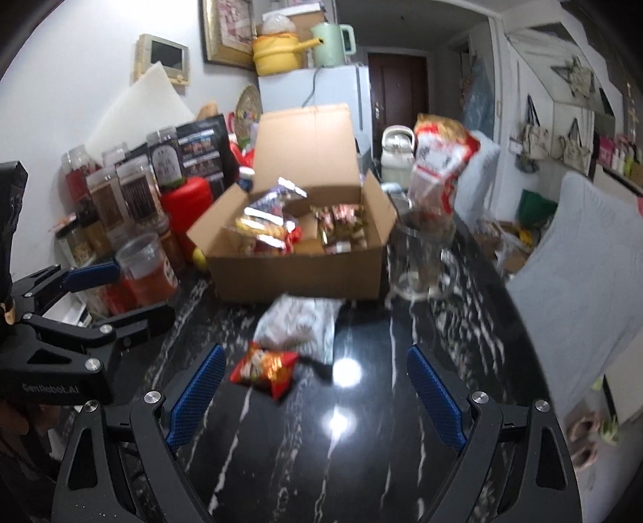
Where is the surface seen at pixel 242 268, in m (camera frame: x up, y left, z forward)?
(0.008, 0.096, 0.311)

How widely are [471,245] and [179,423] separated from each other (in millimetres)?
526

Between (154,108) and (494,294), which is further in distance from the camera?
(154,108)

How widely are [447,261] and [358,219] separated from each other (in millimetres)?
200

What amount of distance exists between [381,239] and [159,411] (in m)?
0.29

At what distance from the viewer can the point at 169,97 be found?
1.537 ft

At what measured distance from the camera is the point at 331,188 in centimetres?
47.9

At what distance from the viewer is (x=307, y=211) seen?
51.1cm

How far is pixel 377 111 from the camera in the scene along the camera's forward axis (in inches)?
124.16

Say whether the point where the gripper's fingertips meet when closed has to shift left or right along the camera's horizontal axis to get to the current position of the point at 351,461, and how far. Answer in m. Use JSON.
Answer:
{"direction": "right", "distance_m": 0.031}

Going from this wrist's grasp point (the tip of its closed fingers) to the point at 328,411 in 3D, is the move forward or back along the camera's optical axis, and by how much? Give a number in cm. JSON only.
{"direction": "forward", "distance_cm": 9.1}

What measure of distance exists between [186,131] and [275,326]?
45.3cm

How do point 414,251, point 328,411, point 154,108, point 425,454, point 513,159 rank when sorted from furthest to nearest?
point 513,159 → point 154,108 → point 414,251 → point 328,411 → point 425,454

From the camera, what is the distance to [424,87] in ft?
8.82

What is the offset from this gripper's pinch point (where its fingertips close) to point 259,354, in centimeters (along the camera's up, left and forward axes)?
(-4.8, 6.1, 11.7)

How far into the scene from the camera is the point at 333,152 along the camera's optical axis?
49.0cm

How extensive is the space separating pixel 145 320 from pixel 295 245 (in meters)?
0.31

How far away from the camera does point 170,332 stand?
0.32 m

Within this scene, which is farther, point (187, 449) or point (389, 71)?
point (389, 71)

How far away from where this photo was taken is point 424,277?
300mm

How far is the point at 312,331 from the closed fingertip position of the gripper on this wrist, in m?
0.13

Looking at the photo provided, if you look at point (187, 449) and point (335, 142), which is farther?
point (335, 142)

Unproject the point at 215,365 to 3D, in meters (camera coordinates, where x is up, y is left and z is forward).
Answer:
(-0.041, 0.046, 0.100)

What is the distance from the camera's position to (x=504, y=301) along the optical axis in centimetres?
30.5

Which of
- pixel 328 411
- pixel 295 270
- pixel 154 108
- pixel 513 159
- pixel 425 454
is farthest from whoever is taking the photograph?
pixel 513 159

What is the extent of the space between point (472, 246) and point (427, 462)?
410 mm

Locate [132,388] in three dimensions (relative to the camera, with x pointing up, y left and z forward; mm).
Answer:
(-152, 248, 237)
